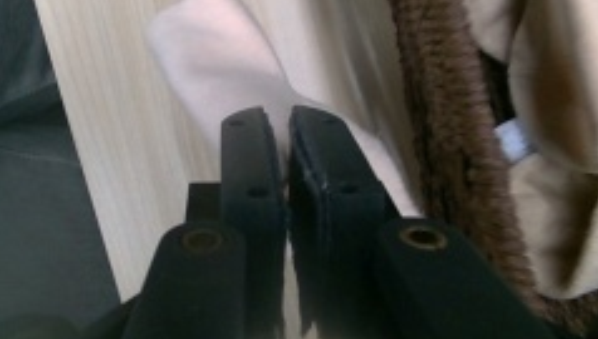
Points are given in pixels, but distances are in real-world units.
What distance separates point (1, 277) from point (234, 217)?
348 millimeters
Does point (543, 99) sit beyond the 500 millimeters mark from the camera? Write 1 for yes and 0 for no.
0
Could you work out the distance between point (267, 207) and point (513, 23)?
190 millimeters
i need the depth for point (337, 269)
82 millimeters
